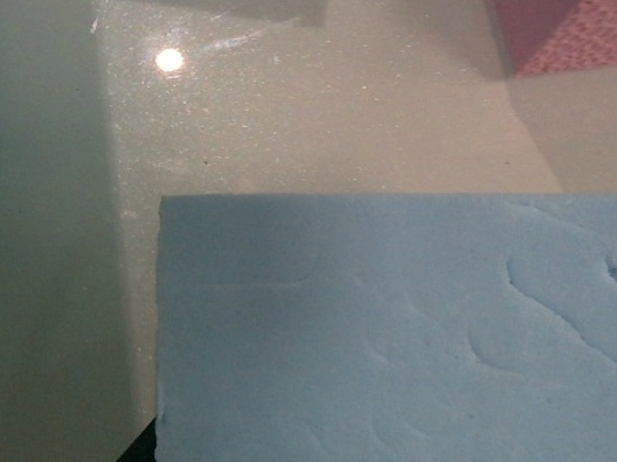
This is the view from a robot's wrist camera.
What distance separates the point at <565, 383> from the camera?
About 6.1 cm.
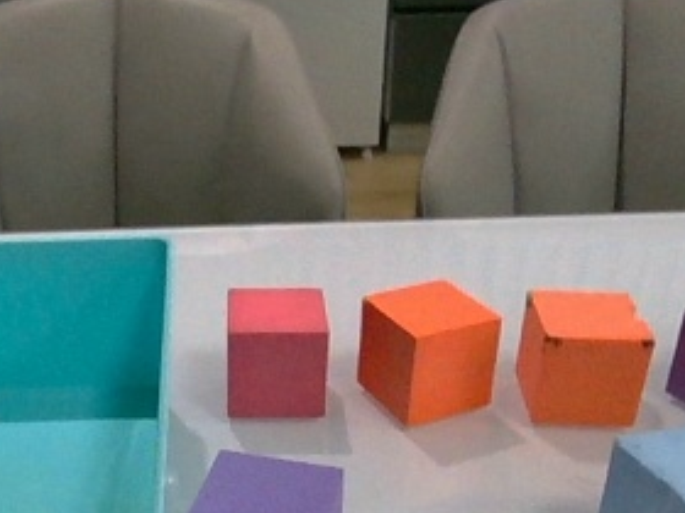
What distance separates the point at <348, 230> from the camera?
About 87.2 cm.
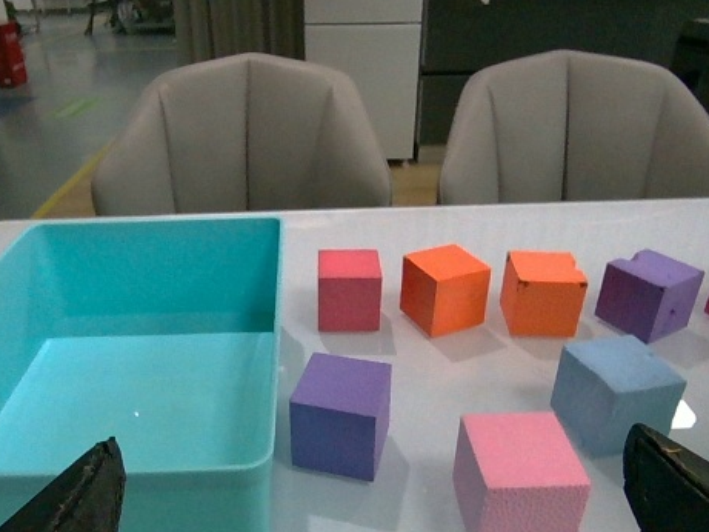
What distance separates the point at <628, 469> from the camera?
About 10.2 cm.
